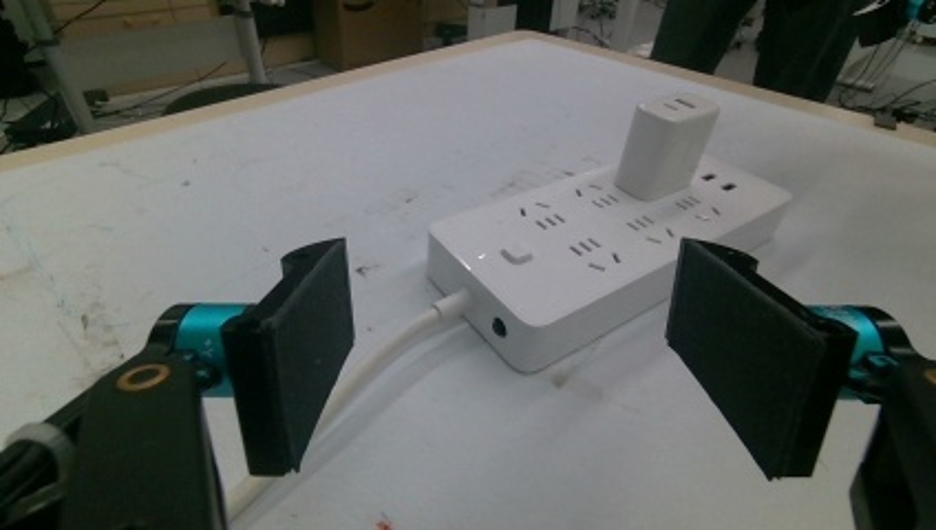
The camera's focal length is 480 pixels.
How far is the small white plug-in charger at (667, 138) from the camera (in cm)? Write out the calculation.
True size ~ 6.2 cm
Edges: (645, 199), (684, 93)
Size in the image = sqrt((684 - 645)**2 + (199 - 93)**2) = 113 px
Distance from the camera = focal length * true size / size in the image = 480 * 6.2 / 113 = 26.3 cm
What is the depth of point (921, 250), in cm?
30.7
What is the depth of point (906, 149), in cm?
44.0
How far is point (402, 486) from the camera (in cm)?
16.8
